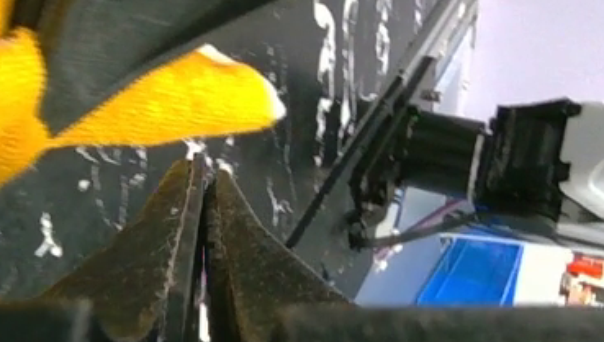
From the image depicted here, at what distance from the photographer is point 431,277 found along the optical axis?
835 millimetres

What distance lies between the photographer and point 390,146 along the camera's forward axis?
538 millimetres

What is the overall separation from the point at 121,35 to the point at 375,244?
0.36 m

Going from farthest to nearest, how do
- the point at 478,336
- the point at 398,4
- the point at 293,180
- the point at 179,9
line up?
the point at 398,4 > the point at 293,180 > the point at 179,9 > the point at 478,336

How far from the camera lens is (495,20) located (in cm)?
78.8

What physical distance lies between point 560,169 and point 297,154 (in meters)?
0.20

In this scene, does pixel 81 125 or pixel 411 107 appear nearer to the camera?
pixel 81 125

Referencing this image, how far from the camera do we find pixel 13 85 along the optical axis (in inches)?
5.39

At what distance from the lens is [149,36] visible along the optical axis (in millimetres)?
164

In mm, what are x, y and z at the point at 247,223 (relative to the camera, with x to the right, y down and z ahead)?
(-9, 8, 111)

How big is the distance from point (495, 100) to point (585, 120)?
1.220 ft

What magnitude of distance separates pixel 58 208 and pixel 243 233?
0.11 meters

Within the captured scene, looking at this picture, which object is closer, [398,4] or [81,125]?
[81,125]

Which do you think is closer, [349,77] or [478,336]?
[478,336]

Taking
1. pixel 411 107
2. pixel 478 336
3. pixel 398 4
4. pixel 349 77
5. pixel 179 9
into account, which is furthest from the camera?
pixel 411 107

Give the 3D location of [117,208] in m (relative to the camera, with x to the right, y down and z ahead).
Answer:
(-0.062, 0.012, 0.232)

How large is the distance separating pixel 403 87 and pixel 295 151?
23.1cm

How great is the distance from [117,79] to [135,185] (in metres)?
0.08

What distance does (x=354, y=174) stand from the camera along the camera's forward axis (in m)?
0.49

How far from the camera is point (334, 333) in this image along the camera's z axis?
3.5cm

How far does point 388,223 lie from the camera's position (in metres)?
0.56

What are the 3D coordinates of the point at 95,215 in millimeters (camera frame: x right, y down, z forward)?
(-65, 14, 221)

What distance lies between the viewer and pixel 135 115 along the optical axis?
17.7 cm
